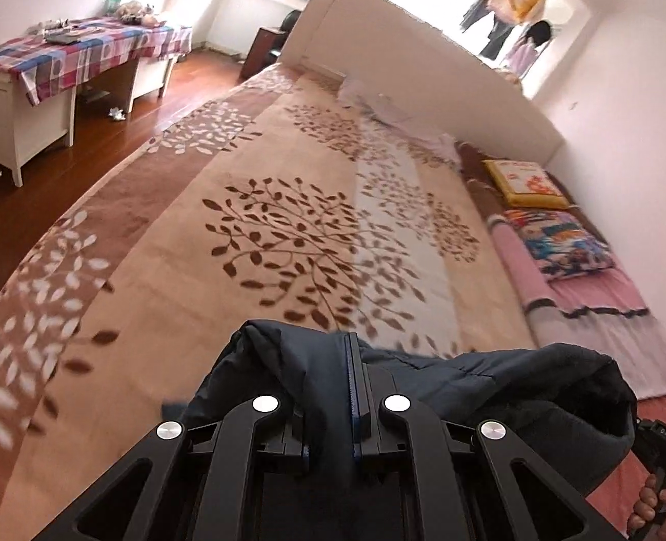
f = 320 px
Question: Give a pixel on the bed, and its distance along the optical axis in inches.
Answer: (x=156, y=299), 13.1 in

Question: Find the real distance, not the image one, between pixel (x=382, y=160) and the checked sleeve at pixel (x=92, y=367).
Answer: Not in this picture.

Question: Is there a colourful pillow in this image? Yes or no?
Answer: Yes.

